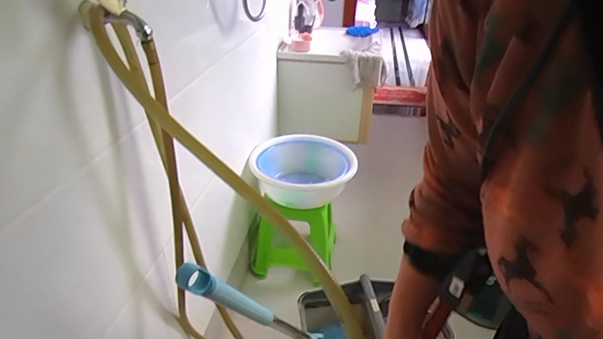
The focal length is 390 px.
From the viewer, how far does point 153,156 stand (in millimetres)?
809

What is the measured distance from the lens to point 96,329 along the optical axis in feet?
2.120

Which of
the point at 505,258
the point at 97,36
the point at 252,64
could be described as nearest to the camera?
the point at 505,258

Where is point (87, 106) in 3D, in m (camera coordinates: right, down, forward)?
(-0.389, -0.115, 0.719)

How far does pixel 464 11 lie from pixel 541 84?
0.244ft

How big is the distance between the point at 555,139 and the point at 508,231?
2.92 inches

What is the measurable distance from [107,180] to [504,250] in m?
0.608

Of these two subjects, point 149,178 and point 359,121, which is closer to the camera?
point 149,178

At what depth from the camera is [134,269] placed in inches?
29.54

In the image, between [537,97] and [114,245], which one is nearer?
[537,97]

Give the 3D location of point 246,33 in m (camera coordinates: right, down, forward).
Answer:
(-0.180, -0.443, 1.286)

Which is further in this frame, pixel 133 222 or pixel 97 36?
pixel 133 222

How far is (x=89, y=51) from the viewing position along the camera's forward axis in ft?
2.037

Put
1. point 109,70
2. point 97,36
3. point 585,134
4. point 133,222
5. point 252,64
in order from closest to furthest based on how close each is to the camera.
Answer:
1. point 585,134
2. point 97,36
3. point 109,70
4. point 133,222
5. point 252,64

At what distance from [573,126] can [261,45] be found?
1.600 metres

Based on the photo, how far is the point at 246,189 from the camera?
494 millimetres

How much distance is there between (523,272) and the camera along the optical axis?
255mm

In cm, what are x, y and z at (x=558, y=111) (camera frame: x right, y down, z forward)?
(12.9, -2.9, 19.8)

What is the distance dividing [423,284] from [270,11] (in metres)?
1.602

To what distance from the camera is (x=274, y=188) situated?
1355 mm

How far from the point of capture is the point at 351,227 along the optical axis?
8.939 feet

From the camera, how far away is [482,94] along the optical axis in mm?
256

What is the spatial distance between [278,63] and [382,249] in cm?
162.7
